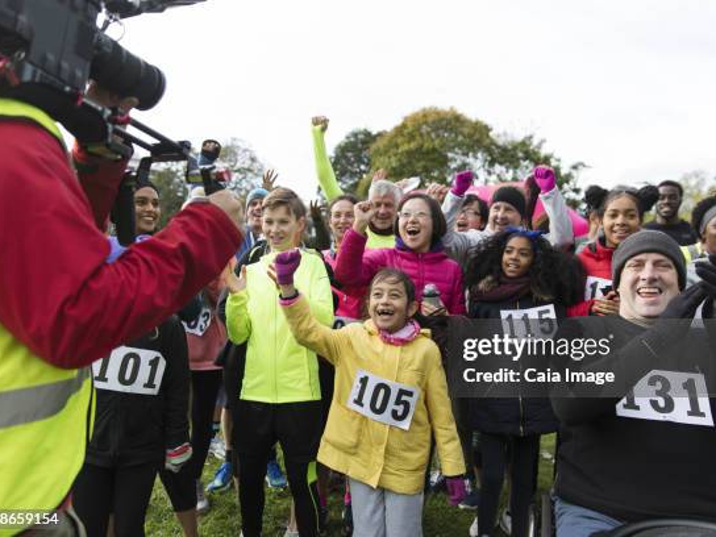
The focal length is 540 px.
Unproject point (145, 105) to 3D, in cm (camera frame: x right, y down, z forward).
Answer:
(-62, -47, 159)

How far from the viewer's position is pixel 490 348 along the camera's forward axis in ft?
10.9

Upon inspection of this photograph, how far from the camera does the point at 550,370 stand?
276 cm

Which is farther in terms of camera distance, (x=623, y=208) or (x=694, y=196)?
(x=694, y=196)

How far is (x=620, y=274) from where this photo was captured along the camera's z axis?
2418 mm

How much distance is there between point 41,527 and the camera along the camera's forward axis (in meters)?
1.33

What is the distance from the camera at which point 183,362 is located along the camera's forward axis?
2.95 meters

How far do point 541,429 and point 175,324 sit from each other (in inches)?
85.2

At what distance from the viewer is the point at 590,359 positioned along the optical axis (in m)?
2.32

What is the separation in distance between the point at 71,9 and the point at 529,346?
2.83 m

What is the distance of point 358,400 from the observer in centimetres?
285

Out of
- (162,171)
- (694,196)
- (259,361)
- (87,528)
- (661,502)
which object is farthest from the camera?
(694,196)

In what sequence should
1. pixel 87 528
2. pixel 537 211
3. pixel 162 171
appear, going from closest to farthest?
pixel 87 528, pixel 537 211, pixel 162 171

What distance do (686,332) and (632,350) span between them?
0.67ft

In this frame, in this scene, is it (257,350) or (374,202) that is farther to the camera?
(374,202)

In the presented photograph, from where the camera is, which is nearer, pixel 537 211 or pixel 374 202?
pixel 374 202

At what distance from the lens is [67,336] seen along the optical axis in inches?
44.6

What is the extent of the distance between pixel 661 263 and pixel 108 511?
283 centimetres

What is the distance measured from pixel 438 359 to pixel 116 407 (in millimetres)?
1664

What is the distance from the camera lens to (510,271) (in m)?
3.42

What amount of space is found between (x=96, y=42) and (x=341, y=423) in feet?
7.01

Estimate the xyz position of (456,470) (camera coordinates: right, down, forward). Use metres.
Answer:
(0.51, 1.04, 2.76)

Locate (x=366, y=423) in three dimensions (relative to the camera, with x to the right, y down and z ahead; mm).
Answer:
(46, 815, 2836)
